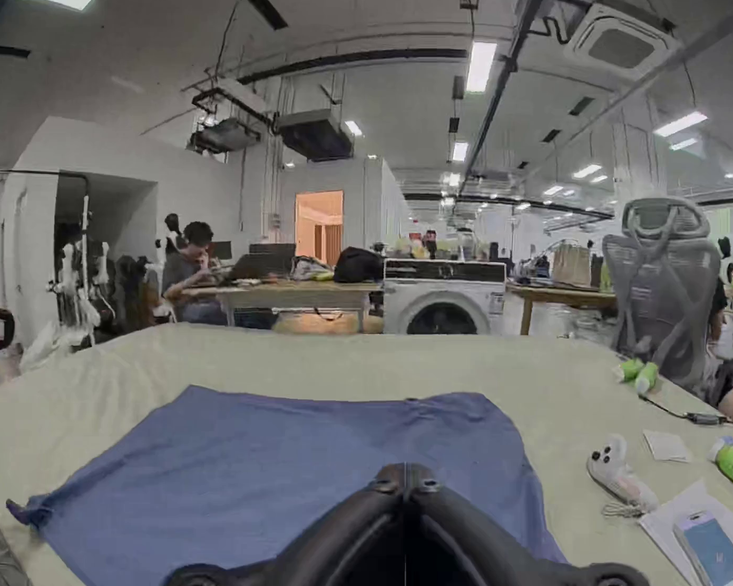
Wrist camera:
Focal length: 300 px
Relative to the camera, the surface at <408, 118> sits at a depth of 24.4 ft.
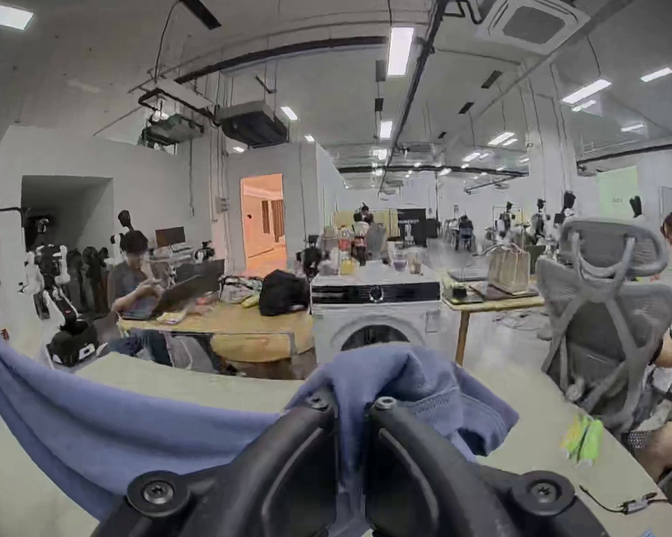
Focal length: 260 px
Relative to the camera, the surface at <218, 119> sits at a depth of 14.2 ft.
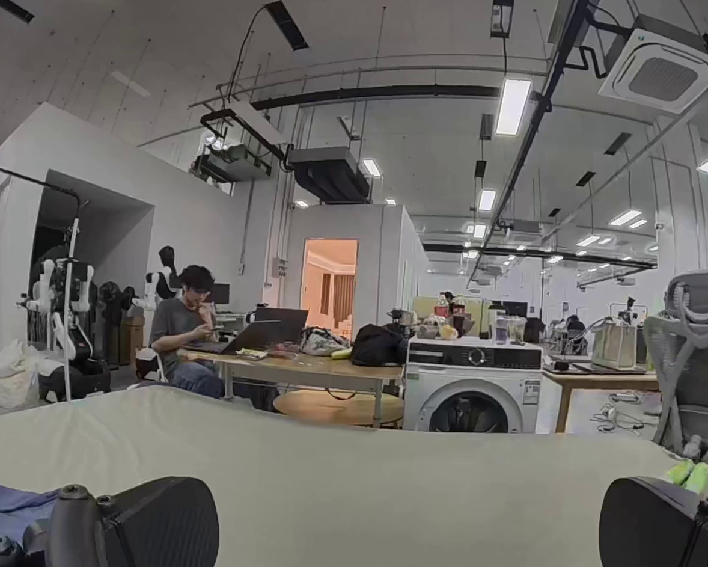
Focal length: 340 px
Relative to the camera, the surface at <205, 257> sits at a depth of 18.8 ft.
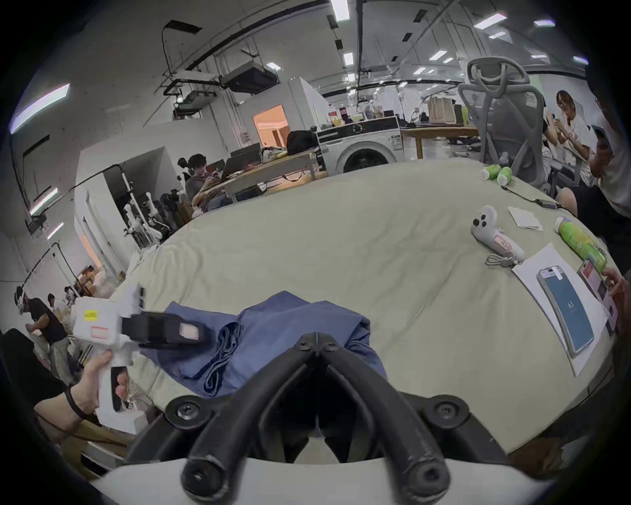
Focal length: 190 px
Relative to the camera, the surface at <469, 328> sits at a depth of 0.5 ft.
